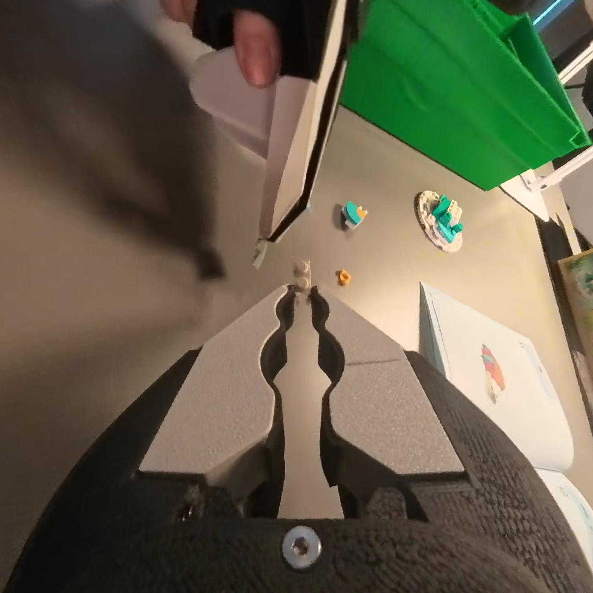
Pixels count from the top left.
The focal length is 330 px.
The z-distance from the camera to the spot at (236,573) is 4.5cm.
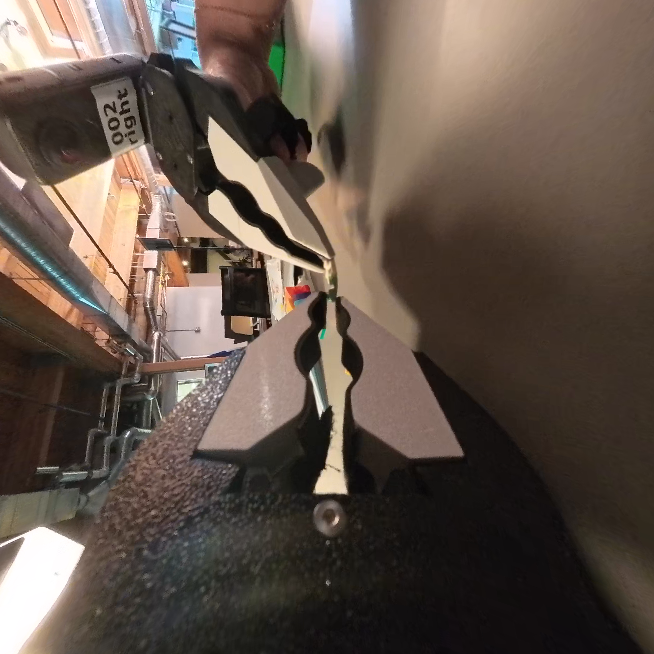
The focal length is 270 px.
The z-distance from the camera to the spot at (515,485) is 5.8cm.
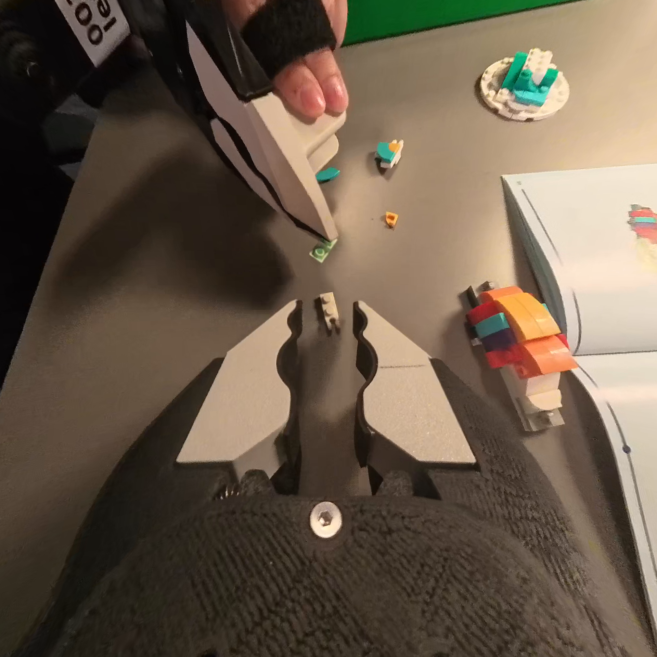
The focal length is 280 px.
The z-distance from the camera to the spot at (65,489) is 13.8cm.
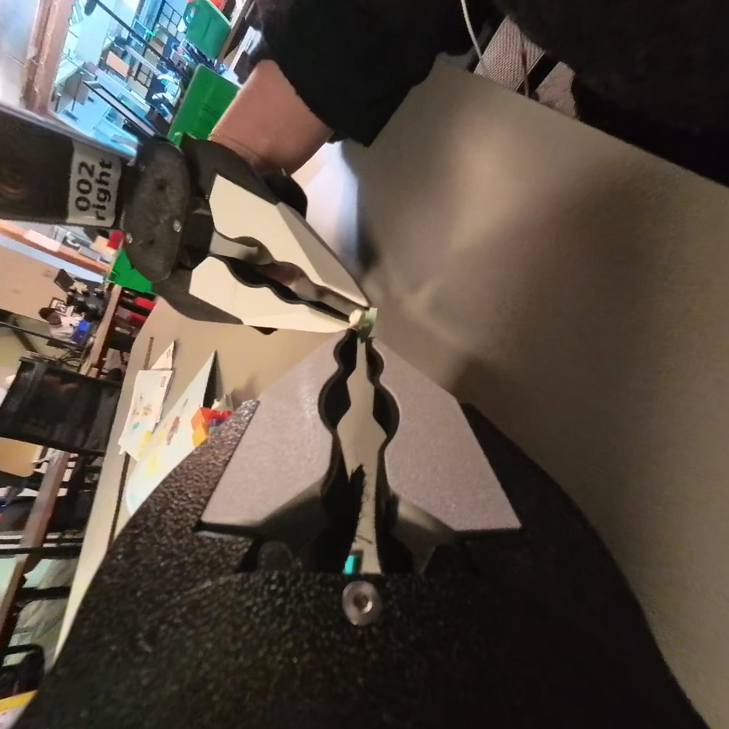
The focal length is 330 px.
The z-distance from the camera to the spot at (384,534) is 13.8cm.
